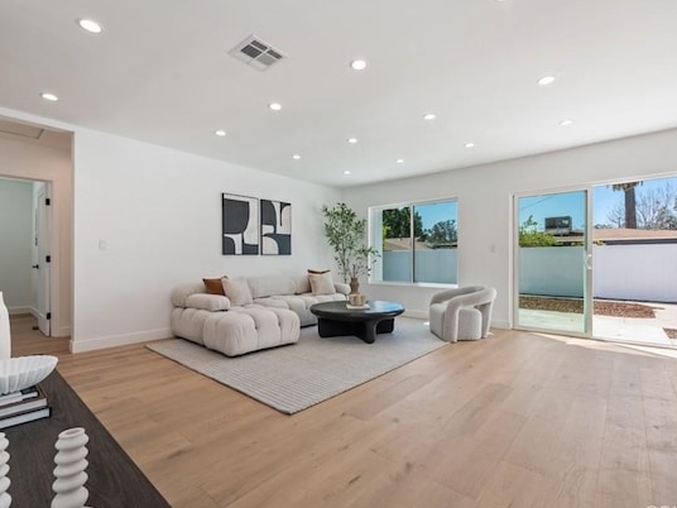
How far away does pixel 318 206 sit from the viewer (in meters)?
6.99

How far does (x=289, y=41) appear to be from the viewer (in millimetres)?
2360

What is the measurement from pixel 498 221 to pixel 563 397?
3229 millimetres

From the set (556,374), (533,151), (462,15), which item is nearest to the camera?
(462,15)

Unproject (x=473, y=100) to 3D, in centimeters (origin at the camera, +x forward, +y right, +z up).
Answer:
(323, 130, 148)

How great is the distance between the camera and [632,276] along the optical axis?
6.30m

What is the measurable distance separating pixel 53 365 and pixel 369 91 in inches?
116

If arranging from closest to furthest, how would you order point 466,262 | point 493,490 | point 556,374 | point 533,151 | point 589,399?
point 493,490 < point 589,399 < point 556,374 < point 533,151 < point 466,262

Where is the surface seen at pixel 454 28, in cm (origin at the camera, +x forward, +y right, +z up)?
(221, 76, 149)

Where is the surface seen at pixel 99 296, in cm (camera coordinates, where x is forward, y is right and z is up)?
(408, -289, -51)

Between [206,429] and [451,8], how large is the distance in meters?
3.03

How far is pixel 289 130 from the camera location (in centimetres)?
403

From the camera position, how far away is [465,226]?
5.64 metres

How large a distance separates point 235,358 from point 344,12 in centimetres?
320

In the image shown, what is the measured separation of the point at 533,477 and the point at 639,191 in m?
5.59

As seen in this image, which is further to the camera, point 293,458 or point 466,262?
point 466,262

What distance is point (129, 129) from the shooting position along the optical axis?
4031 mm

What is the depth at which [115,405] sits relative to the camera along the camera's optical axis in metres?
2.50

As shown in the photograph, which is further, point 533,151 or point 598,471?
point 533,151

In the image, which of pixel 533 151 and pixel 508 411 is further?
pixel 533 151

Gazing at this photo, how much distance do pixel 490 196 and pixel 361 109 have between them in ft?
9.78

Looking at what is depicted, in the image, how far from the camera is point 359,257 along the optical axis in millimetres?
7155

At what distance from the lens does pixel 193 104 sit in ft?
11.0
